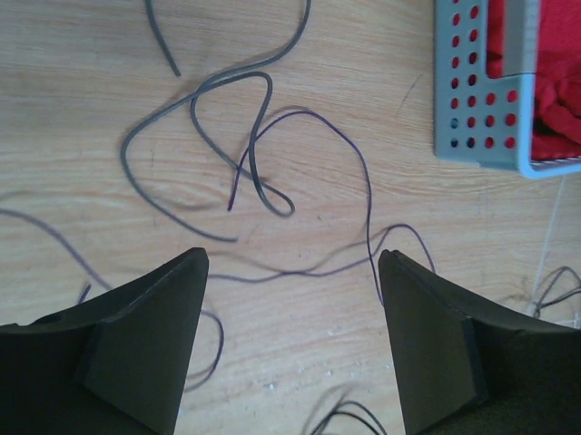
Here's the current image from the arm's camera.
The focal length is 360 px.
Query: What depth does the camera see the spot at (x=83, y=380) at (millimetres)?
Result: around 63 millimetres
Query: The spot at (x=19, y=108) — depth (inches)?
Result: around 6.8 inches
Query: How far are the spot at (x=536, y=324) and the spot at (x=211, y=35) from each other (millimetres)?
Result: around 208 millimetres
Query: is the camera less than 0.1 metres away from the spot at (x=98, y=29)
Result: no
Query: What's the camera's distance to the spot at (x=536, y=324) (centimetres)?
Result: around 7.0 centimetres
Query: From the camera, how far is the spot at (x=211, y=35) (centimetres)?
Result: around 20.5 centimetres
